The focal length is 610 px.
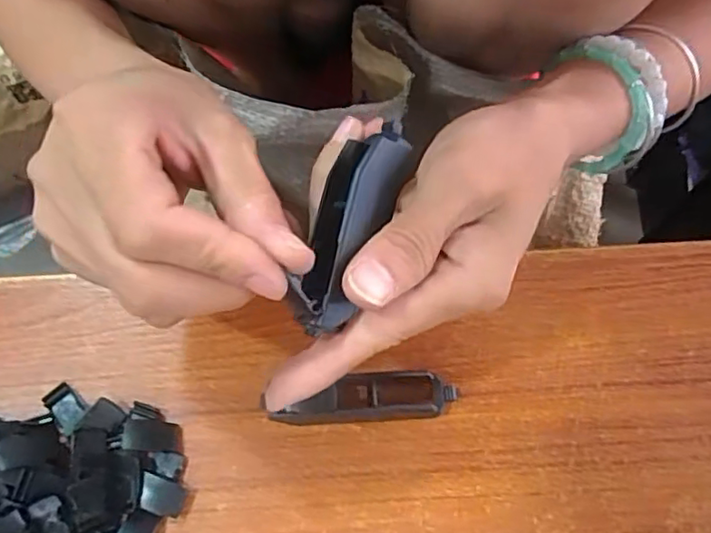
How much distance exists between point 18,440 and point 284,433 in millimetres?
101

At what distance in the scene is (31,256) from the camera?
79.0 centimetres

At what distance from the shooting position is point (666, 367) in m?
0.258

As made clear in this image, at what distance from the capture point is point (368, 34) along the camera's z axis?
354 mm

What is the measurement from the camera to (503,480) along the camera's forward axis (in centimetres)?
24.0

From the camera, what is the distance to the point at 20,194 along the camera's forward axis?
2.575 feet

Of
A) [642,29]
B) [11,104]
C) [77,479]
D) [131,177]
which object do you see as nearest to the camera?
[131,177]

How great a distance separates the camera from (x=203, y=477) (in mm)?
239

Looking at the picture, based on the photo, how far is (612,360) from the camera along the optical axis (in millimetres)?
259

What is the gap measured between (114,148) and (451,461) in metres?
0.172

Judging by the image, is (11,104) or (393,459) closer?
(393,459)

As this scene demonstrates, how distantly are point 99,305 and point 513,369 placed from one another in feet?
0.593

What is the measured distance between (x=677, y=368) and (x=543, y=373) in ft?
0.189

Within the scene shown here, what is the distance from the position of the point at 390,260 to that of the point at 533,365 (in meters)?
0.108

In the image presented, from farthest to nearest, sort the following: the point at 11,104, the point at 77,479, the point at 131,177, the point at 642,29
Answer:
1. the point at 11,104
2. the point at 642,29
3. the point at 77,479
4. the point at 131,177

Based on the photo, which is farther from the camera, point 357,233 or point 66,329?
point 66,329

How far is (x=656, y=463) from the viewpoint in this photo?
0.244 meters

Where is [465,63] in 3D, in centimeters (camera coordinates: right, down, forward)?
(6.4, -11.8, 35.3)

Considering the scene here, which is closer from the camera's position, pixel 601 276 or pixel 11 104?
pixel 601 276

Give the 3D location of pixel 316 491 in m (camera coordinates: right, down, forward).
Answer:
(-0.015, 0.089, 0.238)

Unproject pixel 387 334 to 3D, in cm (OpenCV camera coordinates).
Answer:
(1.0, 2.1, 18.9)

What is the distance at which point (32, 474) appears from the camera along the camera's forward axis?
0.228 meters

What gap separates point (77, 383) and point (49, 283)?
49 mm
